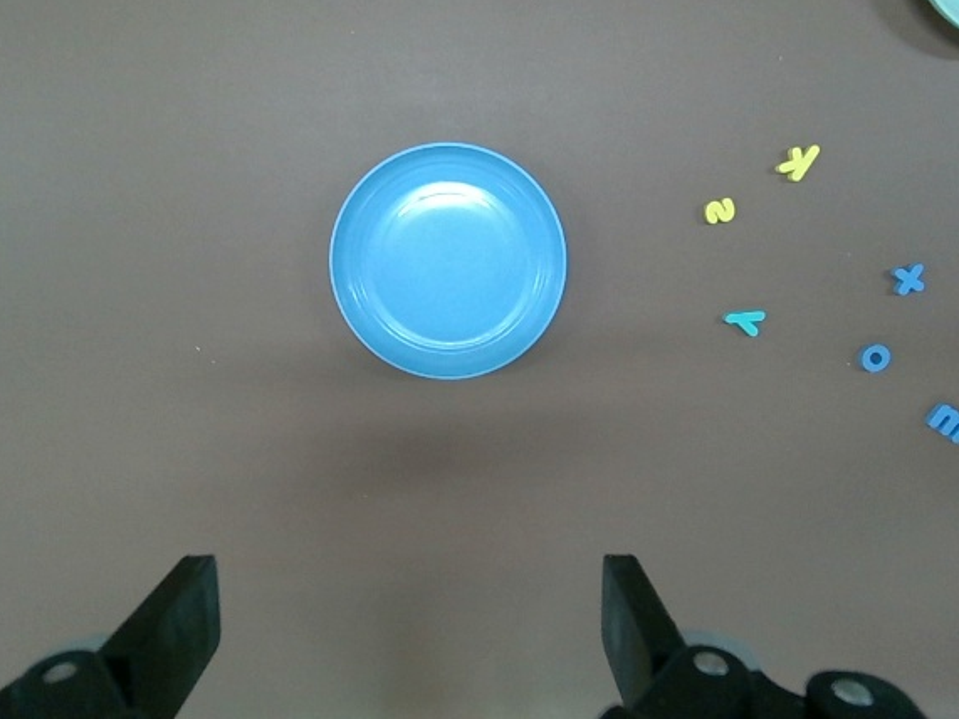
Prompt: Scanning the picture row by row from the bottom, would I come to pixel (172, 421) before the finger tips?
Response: No.

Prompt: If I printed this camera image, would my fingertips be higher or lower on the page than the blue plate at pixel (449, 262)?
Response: Lower.

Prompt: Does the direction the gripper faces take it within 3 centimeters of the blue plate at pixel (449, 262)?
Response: No.

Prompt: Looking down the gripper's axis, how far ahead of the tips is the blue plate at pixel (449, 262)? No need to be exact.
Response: 0.41 meters.

